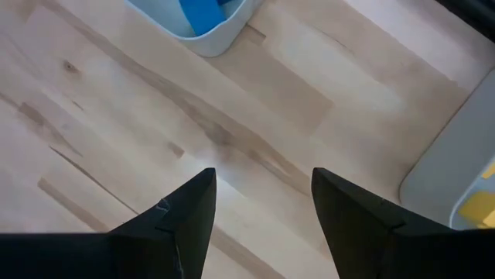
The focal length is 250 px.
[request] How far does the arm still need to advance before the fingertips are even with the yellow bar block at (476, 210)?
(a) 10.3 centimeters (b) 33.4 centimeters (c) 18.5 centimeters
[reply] a
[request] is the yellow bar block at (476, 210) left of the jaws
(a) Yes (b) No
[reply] b
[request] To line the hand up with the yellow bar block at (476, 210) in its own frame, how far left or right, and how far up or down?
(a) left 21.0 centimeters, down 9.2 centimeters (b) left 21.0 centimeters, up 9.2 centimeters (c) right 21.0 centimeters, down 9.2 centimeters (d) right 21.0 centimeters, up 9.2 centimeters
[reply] c
